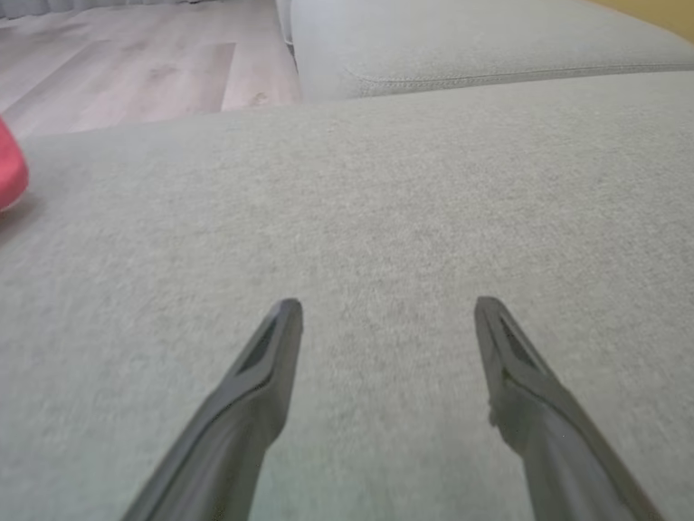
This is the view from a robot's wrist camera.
From the camera's viewpoint, the farther of the point at (x=94, y=22) and the point at (x=505, y=235) is the point at (x=94, y=22).
From where the picture was taken, the point at (x=348, y=193) is about 8.6 inches away.
The direct distance between the point at (x=109, y=465) and the point at (x=102, y=44) works out to 105.1 inches.
From the point at (x=505, y=235) to the point at (x=8, y=105) it is 77.0 inches.
The z-distance from the camera to the point at (x=102, y=44) is 89.5 inches.
